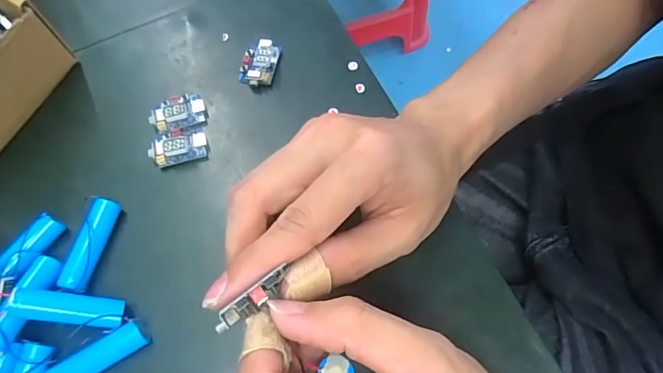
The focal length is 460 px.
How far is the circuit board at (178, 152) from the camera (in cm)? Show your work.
Edge pixels: (148, 156), (207, 141)
Real span ≈ 3.6 cm
Span in pixels = √((207 − 148)² + (156 − 141)²) = 61 px
Distance from the camera = focal length × real span / span in pixels = 460 × 3.6 / 61 = 27.1 cm
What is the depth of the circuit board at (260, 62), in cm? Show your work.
Edge pixels: (267, 38), (252, 86)
Real span ≈ 3.2 cm
Span in pixels = √((267 − 252)² + (86 − 38)²) = 50 px
Distance from the camera = focal length × real span / span in pixels = 460 × 3.2 / 50 = 29.4 cm
